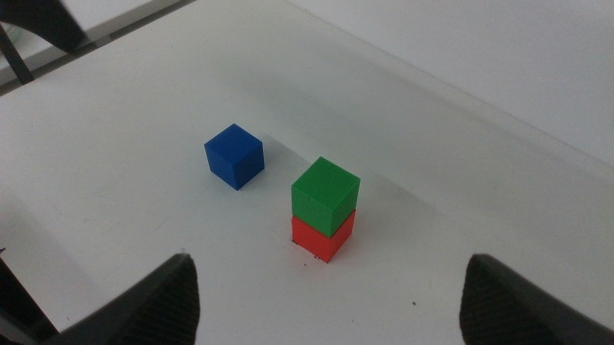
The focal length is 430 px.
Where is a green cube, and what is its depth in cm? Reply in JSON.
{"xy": [324, 190], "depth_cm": 41.3}
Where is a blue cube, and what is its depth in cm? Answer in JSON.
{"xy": [235, 156], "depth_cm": 50.4}
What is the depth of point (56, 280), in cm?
45.8
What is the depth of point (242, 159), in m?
0.506
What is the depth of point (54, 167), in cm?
55.3
